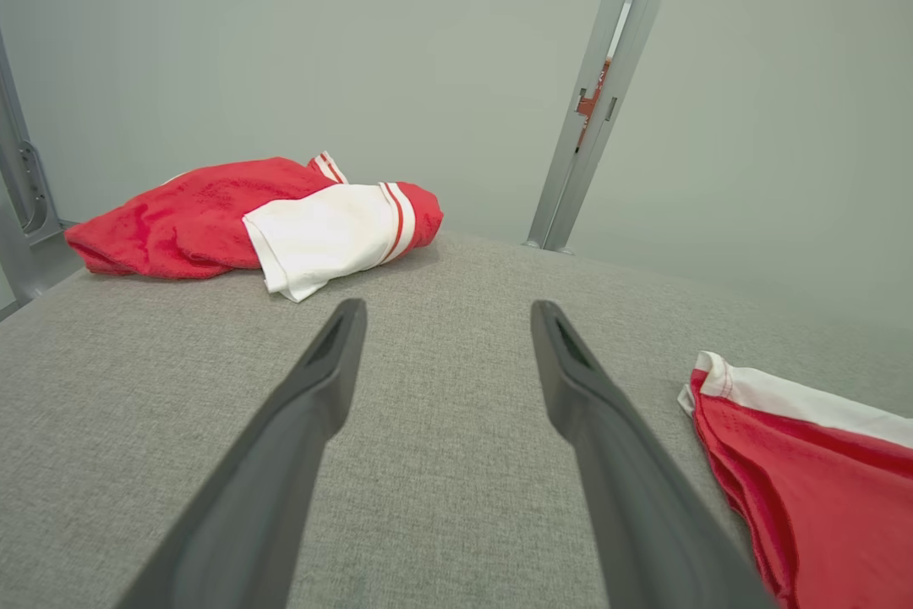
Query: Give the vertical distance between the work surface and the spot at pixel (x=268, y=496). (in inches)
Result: It's 4.9 inches up.
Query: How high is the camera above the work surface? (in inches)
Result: It's 7.4 inches up.
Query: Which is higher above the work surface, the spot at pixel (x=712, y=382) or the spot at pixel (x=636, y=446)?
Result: It's the spot at pixel (x=636, y=446).
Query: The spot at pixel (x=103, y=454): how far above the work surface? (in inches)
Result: Its height is 0.0 inches.
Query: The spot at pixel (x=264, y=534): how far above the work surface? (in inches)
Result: Its height is 4.8 inches.
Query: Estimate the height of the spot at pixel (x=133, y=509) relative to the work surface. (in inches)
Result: It's 0.0 inches up.
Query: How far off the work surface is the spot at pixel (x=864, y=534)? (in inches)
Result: It's 0.6 inches up.
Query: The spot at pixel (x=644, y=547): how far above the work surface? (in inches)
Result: Its height is 5.2 inches.
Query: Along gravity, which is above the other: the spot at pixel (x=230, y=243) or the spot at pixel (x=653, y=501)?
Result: The spot at pixel (x=653, y=501) is higher.
